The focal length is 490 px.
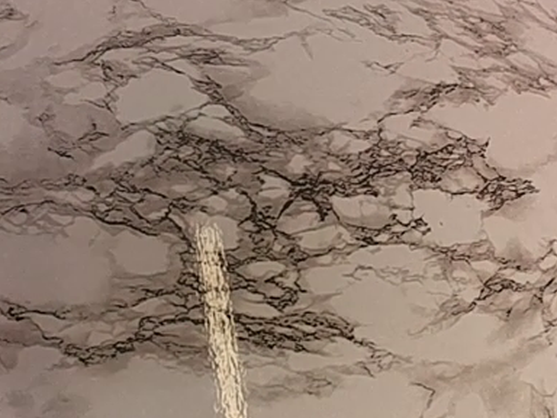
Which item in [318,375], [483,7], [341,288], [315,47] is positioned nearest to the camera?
[318,375]

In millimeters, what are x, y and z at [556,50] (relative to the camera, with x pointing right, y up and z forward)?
(297, 179, 455)

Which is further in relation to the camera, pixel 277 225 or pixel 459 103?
pixel 459 103

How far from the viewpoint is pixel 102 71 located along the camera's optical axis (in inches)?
11.55

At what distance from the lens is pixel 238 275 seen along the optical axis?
0.861 feet

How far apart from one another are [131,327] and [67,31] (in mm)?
204

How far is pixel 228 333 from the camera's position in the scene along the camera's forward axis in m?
0.248

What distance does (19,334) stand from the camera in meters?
0.218

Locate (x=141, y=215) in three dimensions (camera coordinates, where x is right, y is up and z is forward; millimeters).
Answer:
(-75, -3, 262)

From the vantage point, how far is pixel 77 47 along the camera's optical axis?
0.973 feet

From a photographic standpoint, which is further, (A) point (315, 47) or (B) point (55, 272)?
(A) point (315, 47)

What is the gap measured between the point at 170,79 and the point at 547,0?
473mm

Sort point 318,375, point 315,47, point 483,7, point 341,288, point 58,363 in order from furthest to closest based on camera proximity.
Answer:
point 483,7
point 315,47
point 341,288
point 318,375
point 58,363

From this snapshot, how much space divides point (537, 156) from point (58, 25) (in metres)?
0.382

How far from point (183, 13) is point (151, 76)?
6.3 centimetres

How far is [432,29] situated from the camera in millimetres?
398

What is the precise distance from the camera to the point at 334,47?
0.354 meters

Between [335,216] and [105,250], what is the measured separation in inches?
5.32

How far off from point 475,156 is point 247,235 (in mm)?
189

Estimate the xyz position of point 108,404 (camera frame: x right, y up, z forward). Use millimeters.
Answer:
(-85, -94, 217)

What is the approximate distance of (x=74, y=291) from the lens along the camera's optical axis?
23.6cm

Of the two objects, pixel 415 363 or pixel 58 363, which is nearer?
pixel 58 363

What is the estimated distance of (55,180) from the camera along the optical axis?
0.257m
